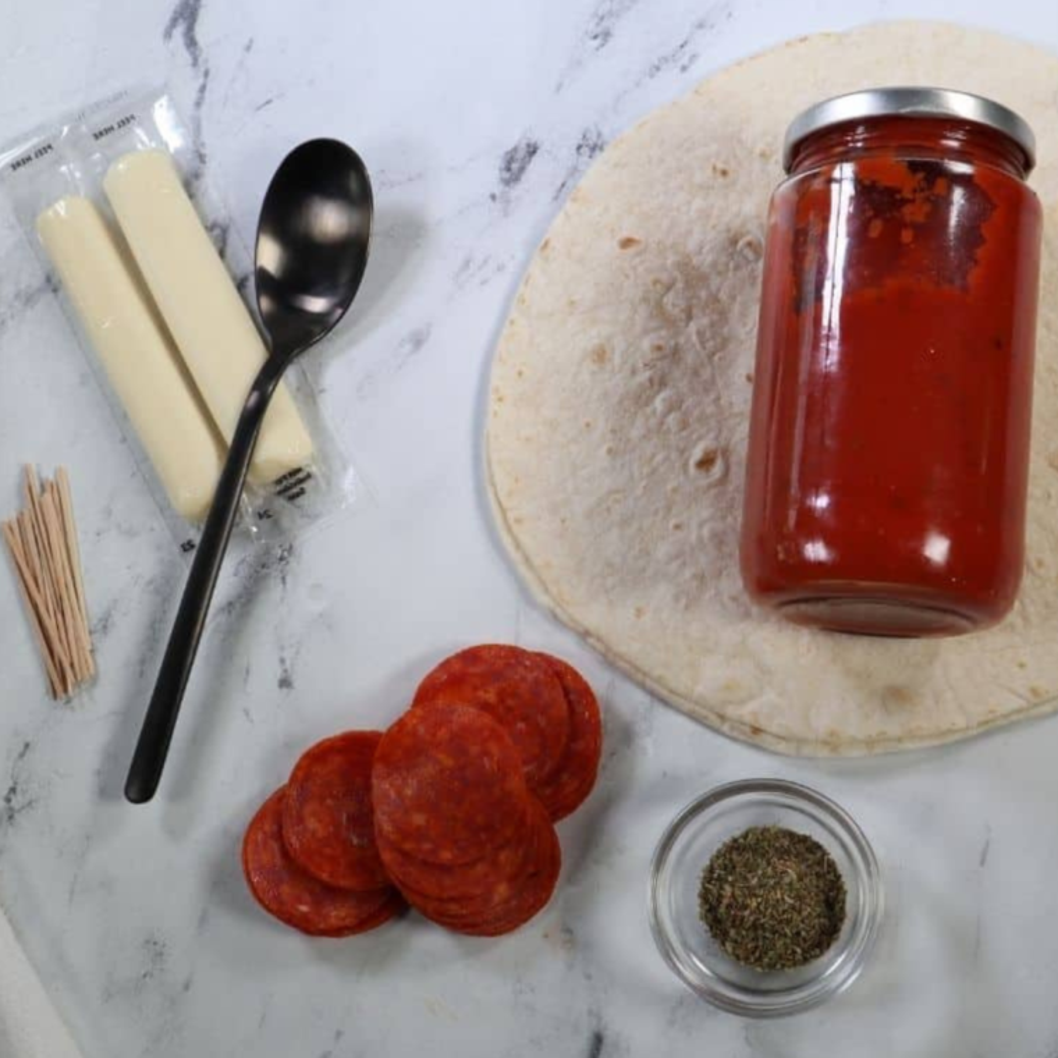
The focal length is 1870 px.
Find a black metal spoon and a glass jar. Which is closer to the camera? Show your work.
Black metal spoon: pixel (293, 323), depth ≈ 60.0 cm
Glass jar: pixel (895, 368), depth ≈ 50.1 cm
Compare the depths: 50.1 < 60.0
Closer: glass jar
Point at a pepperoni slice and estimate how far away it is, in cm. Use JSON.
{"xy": [447, 785], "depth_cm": 53.3}
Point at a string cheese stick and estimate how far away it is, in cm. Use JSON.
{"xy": [201, 306], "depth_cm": 59.4}
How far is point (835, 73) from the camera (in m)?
0.58
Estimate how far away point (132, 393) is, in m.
0.59
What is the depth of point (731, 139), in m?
0.58
